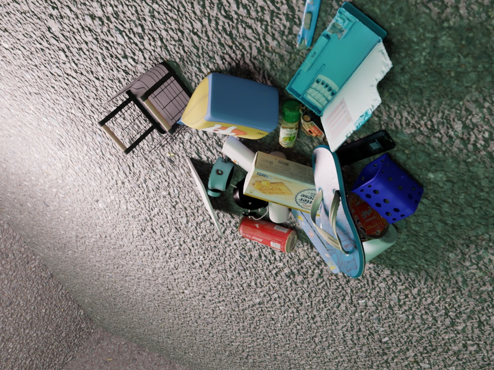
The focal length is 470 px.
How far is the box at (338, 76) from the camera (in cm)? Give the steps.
Opposite edges: (350, 3), (333, 151)
Physical span across the view: about 27.4 cm
Span in pixels = sqrt((350 - 333)^2 + (151 - 3)^2) = 149 px
Depth = focal length * physical span / span in pixels = 470 * 27.4 / 149 = 86.4 cm
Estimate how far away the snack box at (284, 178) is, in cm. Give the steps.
Opposite edges: (248, 171), (317, 192)
Physical span across the view: about 16.9 cm
Span in pixels = sqrt((317 - 248)^2 + (192 - 171)^2) = 72 px
Depth = focal length * physical span / span in pixels = 470 * 16.9 / 72 = 110.3 cm
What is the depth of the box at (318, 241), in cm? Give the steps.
Opposite edges: (298, 211), (337, 273)
Physical span across the view: about 18.8 cm
Span in pixels = sqrt((337 - 298)^2 + (273 - 211)^2) = 73 px
Depth = focal length * physical span / span in pixels = 470 * 18.8 / 73 = 121.0 cm
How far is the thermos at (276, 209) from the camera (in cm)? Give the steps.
Opposite edges: (275, 150), (279, 223)
Physical span across the view: about 18.5 cm
Span in pixels = sqrt((279 - 275)^2 + (223 - 150)^2) = 73 px
Depth = focal length * physical span / span in pixels = 470 * 18.5 / 73 = 119.1 cm
